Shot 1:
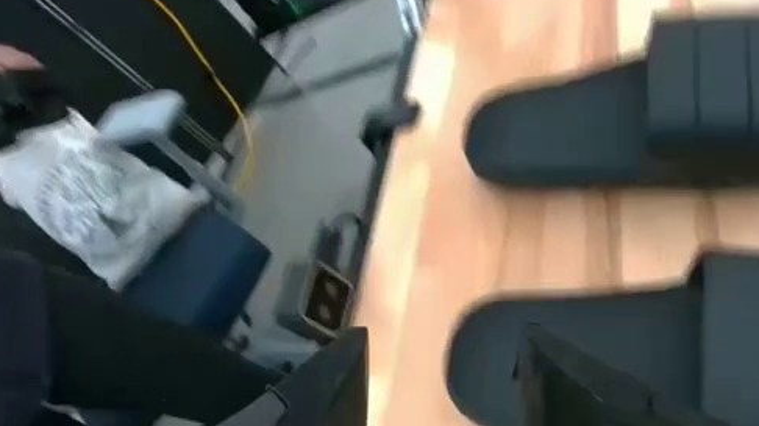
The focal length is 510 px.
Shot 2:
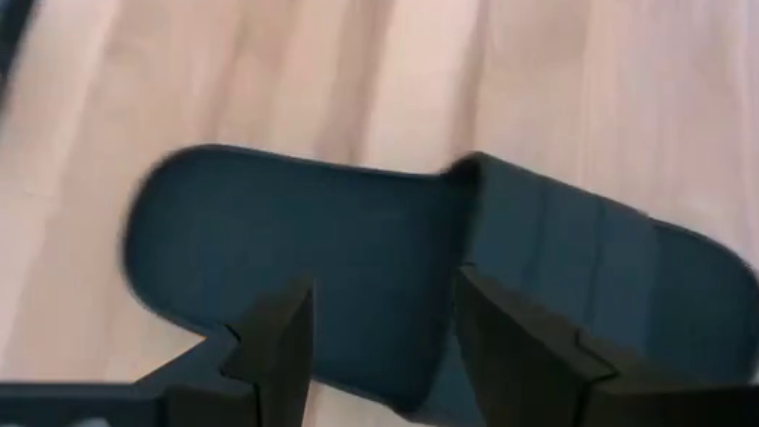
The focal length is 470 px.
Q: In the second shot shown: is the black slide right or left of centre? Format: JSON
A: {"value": "left"}
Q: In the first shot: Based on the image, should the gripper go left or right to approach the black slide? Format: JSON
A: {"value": "right"}
